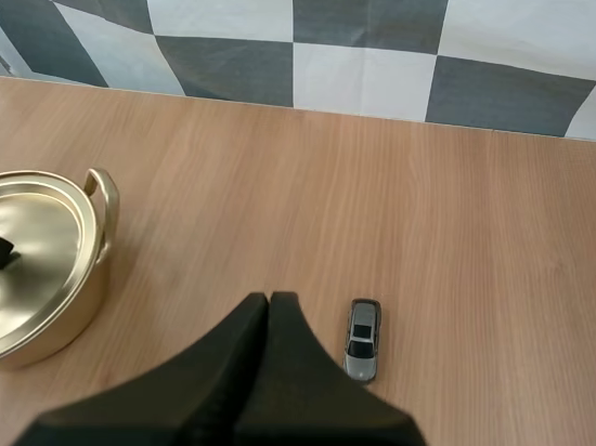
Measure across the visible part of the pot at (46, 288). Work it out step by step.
Real size ≈ 15.6 cm
Edges: (43, 171), (43, 358)
Size in the image = 358 - 171 = 187 px
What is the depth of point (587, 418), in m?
0.31
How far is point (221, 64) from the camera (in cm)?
49.1
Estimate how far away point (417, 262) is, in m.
0.39
